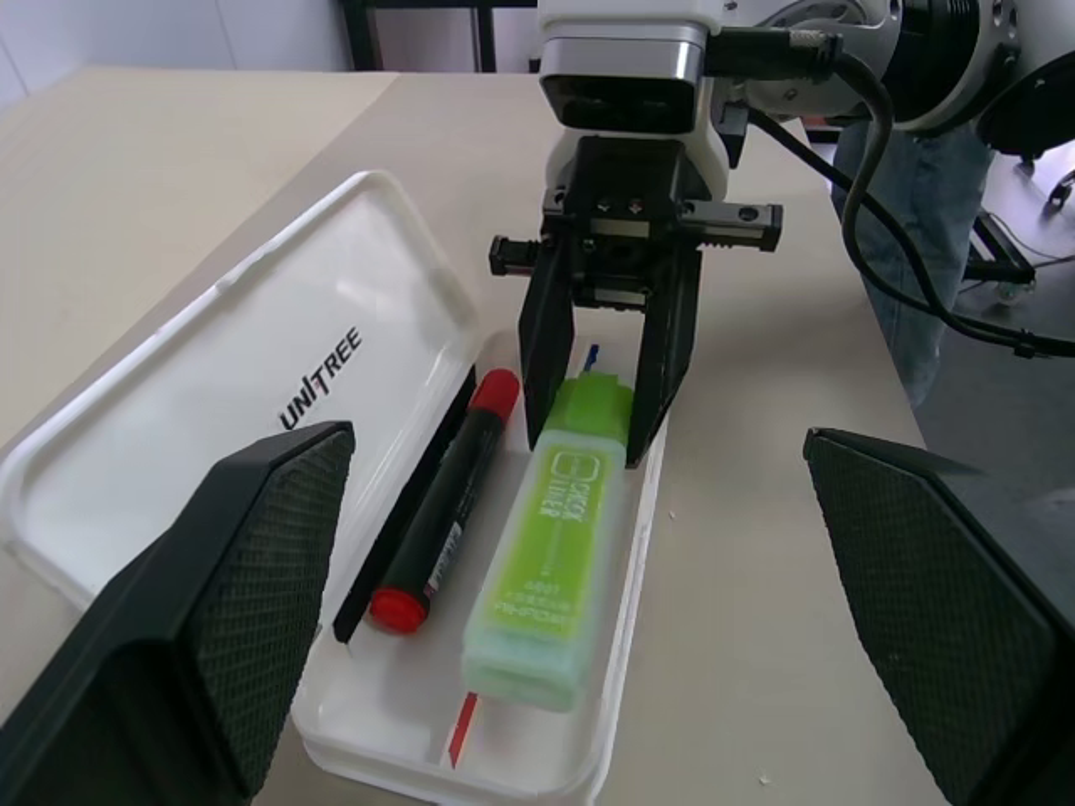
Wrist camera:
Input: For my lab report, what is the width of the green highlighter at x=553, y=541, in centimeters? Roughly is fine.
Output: The width across the green highlighter at x=553, y=541 works out to 3 cm.
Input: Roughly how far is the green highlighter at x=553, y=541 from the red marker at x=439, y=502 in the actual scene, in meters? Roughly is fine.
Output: Going straight from the green highlighter at x=553, y=541 to the red marker at x=439, y=502 covers 0.08 m.
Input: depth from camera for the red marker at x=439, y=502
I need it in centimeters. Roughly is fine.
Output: Relative to the camera, the red marker at x=439, y=502 sits at a depth of 24 cm.
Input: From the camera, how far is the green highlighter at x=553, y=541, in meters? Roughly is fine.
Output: The green highlighter at x=553, y=541 is at a depth of 0.18 m.
